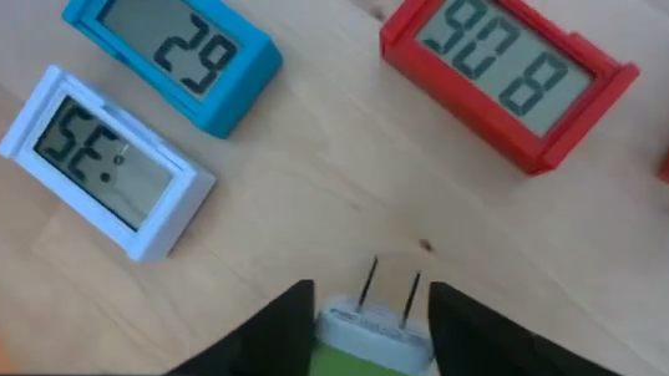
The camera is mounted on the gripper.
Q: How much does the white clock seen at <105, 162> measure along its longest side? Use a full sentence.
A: In real life, the white clock seen at <105, 162> is about 2.5 in long.
